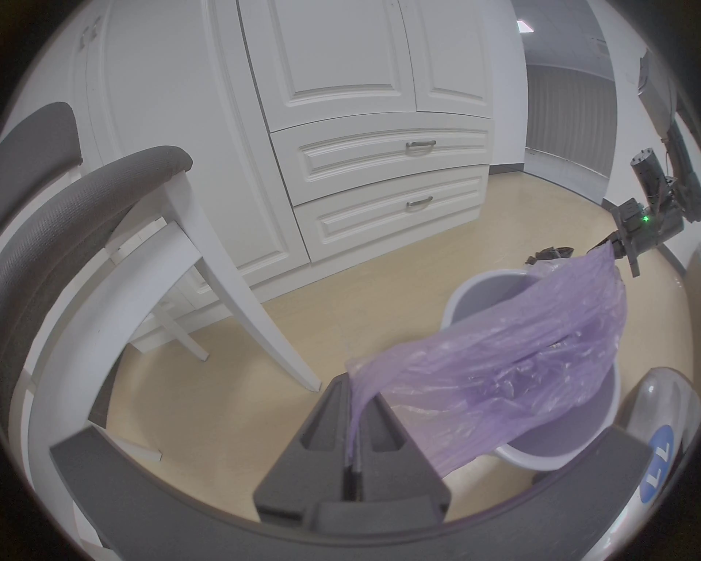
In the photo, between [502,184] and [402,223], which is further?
[502,184]

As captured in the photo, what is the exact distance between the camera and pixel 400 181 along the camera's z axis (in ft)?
1.692

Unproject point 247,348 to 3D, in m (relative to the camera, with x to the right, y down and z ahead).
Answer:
(-0.285, 0.188, 0.469)

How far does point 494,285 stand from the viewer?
210mm

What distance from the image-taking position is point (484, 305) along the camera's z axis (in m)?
0.227

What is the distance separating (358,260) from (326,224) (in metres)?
0.183

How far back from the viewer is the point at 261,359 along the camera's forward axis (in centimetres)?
44.0

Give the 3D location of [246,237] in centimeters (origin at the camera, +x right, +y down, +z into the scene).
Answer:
(-26.9, -11.2, 44.7)

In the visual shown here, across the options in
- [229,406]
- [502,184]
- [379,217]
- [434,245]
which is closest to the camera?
[229,406]

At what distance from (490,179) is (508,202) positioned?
1.810ft

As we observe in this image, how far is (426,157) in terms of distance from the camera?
0.488m

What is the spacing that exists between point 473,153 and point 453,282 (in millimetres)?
492

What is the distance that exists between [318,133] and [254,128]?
0.142 m

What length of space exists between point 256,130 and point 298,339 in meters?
0.503

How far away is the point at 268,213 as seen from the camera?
43.6 cm

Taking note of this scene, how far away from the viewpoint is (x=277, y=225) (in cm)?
46.4

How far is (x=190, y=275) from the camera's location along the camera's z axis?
43.0 cm

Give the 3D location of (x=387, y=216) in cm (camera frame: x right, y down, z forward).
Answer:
(11.8, -20.7, 57.7)

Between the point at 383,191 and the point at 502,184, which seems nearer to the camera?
the point at 383,191

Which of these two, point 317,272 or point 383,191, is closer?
point 383,191

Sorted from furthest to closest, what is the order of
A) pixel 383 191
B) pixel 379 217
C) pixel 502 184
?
pixel 502 184 > pixel 379 217 > pixel 383 191

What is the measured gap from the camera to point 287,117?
0.320 metres

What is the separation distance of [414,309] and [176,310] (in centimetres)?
71.8
